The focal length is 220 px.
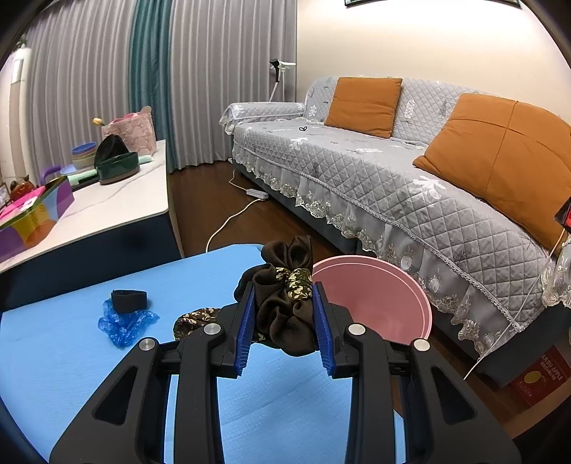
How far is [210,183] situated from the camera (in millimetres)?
1574

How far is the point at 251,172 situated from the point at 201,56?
4.472 feet

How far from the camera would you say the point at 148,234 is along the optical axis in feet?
1.025

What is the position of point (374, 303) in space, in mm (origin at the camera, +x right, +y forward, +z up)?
(200, 449, -159)

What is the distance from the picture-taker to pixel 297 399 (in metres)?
0.180

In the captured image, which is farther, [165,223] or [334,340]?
[165,223]

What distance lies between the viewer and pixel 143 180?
45.4 cm

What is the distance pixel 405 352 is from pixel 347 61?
6.285ft

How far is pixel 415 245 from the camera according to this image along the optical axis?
494mm

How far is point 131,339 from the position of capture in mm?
214

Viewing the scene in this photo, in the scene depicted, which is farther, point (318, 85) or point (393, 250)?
point (318, 85)

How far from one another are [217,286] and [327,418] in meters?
0.241

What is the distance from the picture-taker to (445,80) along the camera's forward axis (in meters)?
0.742

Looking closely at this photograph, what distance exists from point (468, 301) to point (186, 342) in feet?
1.910

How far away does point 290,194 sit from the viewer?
0.998 m

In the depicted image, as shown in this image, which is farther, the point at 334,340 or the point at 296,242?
the point at 296,242

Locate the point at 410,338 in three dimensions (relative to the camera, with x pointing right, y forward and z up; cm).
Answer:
(23.0, 32.3, -19.4)

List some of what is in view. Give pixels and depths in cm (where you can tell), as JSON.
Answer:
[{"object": "white cable", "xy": [226, 222]}, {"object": "white cabinet", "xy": [118, 211], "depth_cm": 31.3}, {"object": "red box", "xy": [539, 378]}, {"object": "grey quilted sofa", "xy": [393, 186], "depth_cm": 52.0}, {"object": "dark brown bunched cloth", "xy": [286, 314], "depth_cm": 10.4}, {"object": "blue table", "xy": [71, 357]}]
